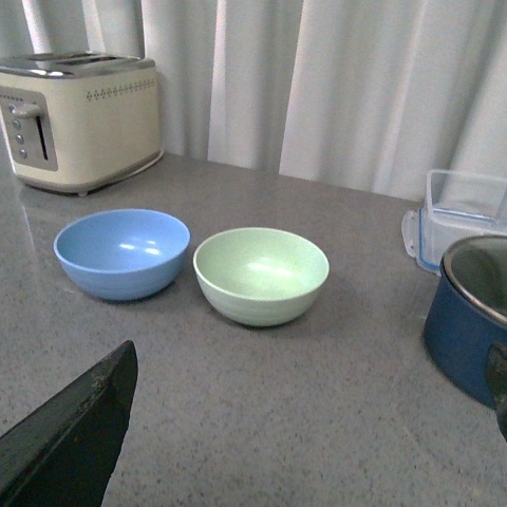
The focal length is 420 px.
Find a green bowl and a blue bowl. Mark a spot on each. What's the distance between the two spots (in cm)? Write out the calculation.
Green bowl: pixel (262, 275), depth ≈ 47.7 cm
Blue bowl: pixel (121, 254), depth ≈ 48.1 cm
Offset across the image ≈ 16.3 cm
Depth offset = 48.1 - 47.7 = 0.4 cm
Straight-line distance = √(offset across the image² + depth offset²) = √(16.3² + 0.4²) = 16.3 cm
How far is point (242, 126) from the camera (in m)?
0.785
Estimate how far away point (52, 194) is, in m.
0.643
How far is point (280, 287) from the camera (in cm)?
46.7
